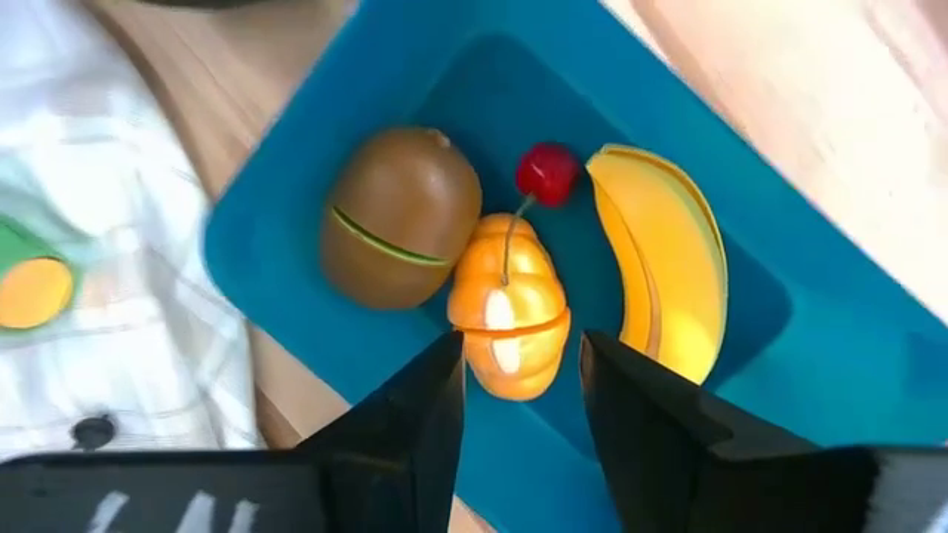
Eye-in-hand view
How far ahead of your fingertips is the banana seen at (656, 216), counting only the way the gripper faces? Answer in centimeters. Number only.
5.6
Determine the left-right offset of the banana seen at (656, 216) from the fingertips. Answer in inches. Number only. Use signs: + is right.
1.8
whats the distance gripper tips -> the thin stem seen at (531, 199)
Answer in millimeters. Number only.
83
